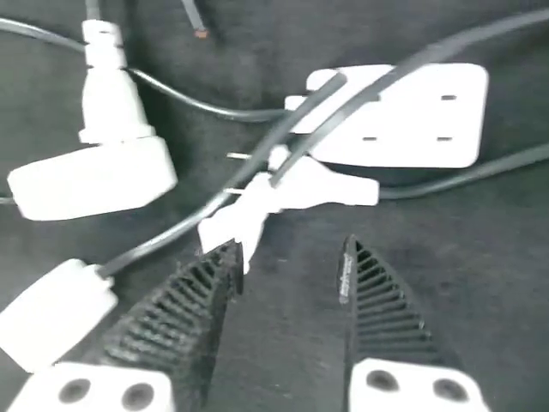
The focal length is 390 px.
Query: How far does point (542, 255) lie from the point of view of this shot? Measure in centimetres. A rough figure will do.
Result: About 14 centimetres from the camera.
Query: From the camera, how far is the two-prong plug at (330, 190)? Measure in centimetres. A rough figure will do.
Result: I'd say 13 centimetres.
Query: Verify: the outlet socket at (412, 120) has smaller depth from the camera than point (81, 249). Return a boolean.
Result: True
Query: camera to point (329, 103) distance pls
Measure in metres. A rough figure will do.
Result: Around 0.12 metres.
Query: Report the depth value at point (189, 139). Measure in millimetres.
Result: Depth: 148 millimetres.
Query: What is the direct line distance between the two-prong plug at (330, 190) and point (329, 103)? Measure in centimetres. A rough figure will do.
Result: It comes to 3 centimetres.
